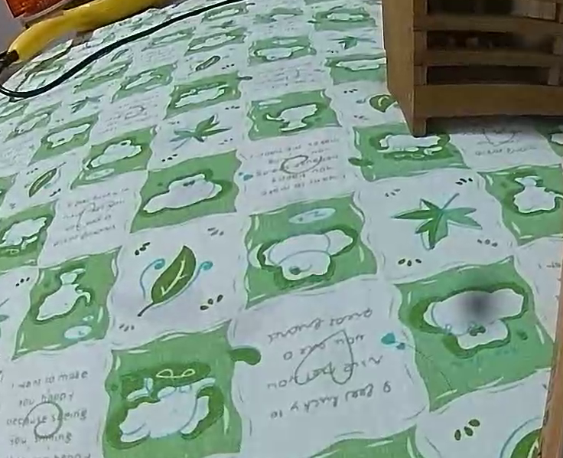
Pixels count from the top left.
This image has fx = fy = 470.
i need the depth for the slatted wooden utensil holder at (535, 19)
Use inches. 6.8in.
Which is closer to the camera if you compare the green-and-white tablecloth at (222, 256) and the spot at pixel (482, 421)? The spot at pixel (482, 421).
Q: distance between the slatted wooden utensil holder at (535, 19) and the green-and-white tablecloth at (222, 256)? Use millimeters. 165mm.
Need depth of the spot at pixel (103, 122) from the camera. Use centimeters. 27.7cm.
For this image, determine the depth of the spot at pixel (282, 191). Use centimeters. 18.9cm.
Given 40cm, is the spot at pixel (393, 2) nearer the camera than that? Yes.
